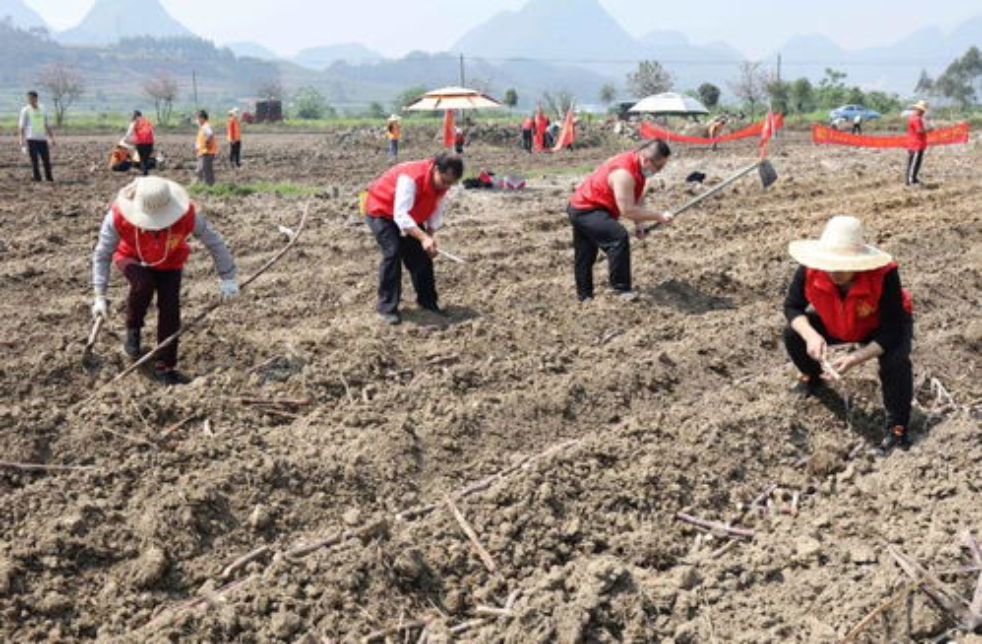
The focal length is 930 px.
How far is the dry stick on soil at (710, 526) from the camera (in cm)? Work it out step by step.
Endpoints: (675, 516), (753, 536)
Real size ≈ 35.3 cm
Size in the image = √((753 - 675)² + (536 - 516)²) = 81 px
Depth = focal length · real size / size in the image = 930 · 35.3 / 81 = 405.3 cm
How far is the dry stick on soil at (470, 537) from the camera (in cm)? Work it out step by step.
Endpoints: (447, 497), (494, 571)
Real size ≈ 36.3 cm
Size in the image = √((494 - 447)² + (571 - 497)²) = 88 px
Depth = focal length · real size / size in the image = 930 · 36.3 / 88 = 383.6 cm
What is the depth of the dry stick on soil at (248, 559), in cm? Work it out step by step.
Endpoints: (220, 578), (270, 545)
Real size ≈ 24.1 cm
Size in the image = √((270 - 220)² + (578 - 545)²) = 60 px
Depth = focal length · real size / size in the image = 930 · 24.1 / 60 = 373.6 cm
